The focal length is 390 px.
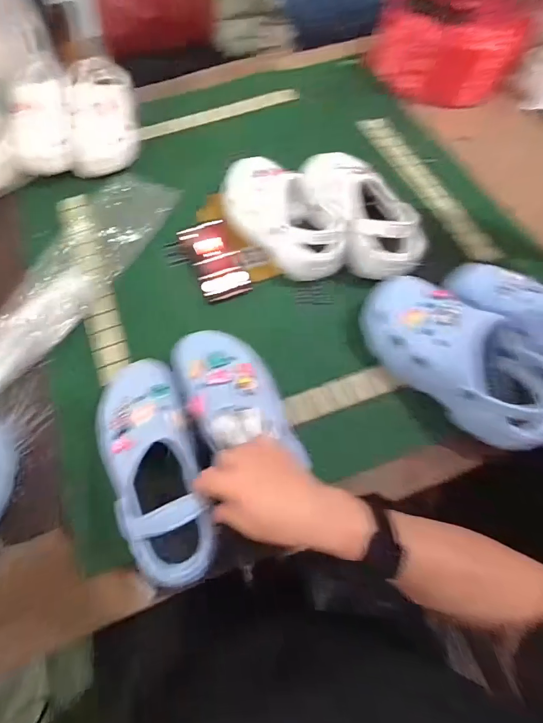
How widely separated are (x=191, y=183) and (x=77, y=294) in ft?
2.174

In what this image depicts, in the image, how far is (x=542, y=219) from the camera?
1.108m

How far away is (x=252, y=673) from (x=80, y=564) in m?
0.253

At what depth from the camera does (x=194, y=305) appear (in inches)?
27.20

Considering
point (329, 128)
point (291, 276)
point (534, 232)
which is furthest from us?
point (534, 232)

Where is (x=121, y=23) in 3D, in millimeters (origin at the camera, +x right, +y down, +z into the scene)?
(-662, -1498, 1480)

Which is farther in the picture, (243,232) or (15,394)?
(243,232)

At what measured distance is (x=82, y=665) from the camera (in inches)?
24.03

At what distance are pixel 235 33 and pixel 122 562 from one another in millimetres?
2461

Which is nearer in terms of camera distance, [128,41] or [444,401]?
[444,401]

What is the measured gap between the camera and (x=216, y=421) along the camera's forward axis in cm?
44.5

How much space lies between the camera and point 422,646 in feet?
1.561

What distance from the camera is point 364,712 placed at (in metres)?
0.493

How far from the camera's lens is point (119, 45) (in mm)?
1539

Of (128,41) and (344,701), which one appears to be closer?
(344,701)

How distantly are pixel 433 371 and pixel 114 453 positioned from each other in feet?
1.374

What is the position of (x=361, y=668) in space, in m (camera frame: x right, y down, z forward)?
(0.093, 0.343, 0.506)

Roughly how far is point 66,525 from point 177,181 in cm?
92.9

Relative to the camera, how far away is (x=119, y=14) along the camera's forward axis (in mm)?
1455

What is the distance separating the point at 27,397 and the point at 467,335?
607 mm

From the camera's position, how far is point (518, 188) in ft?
3.726

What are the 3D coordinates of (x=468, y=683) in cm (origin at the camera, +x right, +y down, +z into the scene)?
(18.1, 30.6, 44.9)

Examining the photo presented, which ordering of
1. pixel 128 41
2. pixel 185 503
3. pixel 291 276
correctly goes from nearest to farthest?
pixel 185 503 → pixel 291 276 → pixel 128 41
